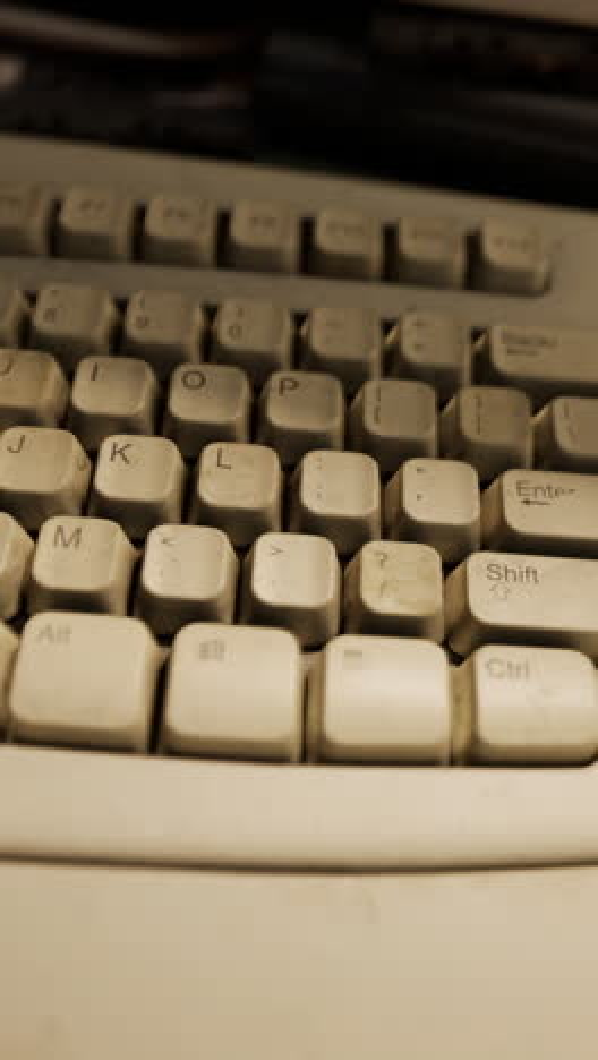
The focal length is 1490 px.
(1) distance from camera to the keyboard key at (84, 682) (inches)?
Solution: 9.0 in
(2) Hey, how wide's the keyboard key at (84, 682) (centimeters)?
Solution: 2.2 cm
